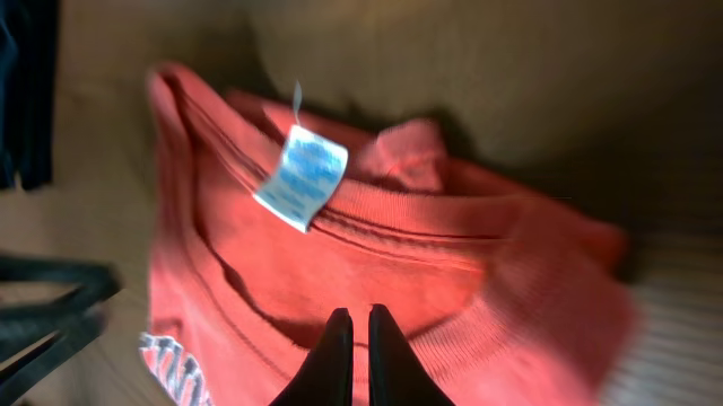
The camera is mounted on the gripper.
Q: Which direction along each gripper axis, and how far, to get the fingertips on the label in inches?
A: 0.9 in left, then 0.7 in up, then 2.7 in forward
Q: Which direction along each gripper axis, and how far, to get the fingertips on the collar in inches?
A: 0.6 in right, then 0.6 in up, then 1.8 in forward
